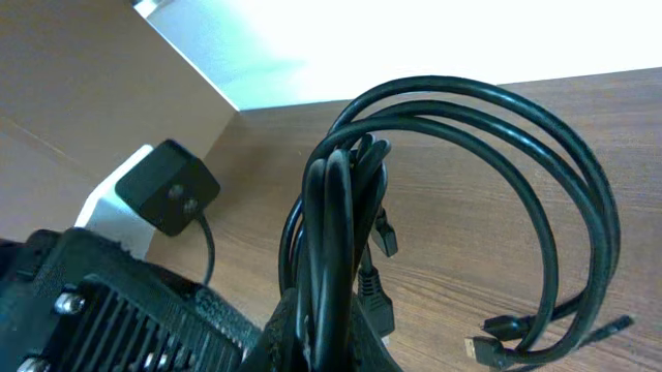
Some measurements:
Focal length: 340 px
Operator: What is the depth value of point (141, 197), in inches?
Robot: 6.7 inches from the camera.
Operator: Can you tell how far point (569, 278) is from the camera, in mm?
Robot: 395 millimetres.
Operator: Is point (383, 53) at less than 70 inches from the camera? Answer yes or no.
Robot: Yes.
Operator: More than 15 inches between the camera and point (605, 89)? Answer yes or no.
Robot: Yes.
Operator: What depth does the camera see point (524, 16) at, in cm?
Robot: That's 50.1 centimetres.
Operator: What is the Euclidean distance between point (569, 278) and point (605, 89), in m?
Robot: ~0.312 metres
